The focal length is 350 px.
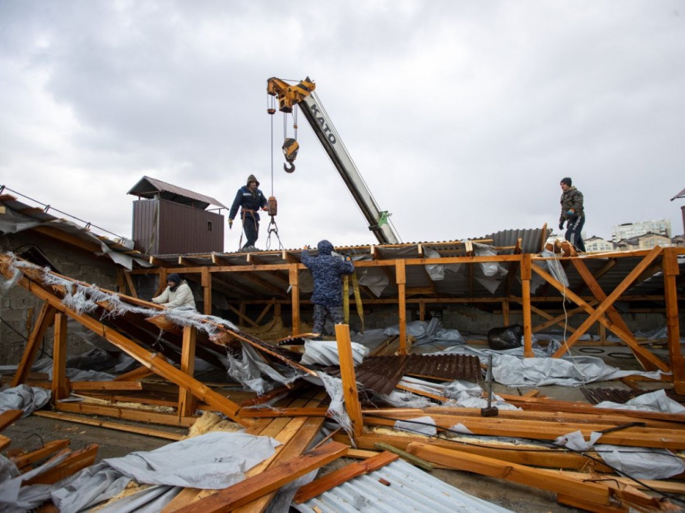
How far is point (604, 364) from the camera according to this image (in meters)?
6.11

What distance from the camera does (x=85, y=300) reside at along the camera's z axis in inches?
173

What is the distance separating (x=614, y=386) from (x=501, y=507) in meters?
4.36

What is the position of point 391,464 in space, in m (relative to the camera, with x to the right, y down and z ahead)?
(0.45, 1.88, 3.19)

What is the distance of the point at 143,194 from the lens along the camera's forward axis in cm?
1189

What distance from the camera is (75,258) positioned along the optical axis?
8193 mm

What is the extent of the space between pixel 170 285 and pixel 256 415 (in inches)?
129

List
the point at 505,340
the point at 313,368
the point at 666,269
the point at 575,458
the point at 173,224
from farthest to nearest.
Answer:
the point at 173,224 > the point at 505,340 > the point at 666,269 > the point at 313,368 > the point at 575,458

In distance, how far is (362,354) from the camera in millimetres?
4167

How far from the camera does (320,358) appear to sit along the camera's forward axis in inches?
163

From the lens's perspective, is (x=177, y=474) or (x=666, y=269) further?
(x=666, y=269)

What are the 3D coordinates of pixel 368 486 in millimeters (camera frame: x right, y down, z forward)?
(208, 1828, 2808)

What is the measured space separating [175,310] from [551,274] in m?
6.57

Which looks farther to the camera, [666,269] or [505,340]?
[505,340]

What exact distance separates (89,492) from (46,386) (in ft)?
13.3

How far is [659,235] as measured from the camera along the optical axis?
3438 cm

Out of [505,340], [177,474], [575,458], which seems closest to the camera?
[177,474]

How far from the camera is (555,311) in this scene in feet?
32.5

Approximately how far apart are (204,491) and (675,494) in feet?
12.2

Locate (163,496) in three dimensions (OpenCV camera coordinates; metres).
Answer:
(-1.25, 1.69, 2.52)

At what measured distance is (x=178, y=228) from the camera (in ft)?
39.6

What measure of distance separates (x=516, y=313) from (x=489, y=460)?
764cm

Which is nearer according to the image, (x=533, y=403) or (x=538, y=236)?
(x=533, y=403)
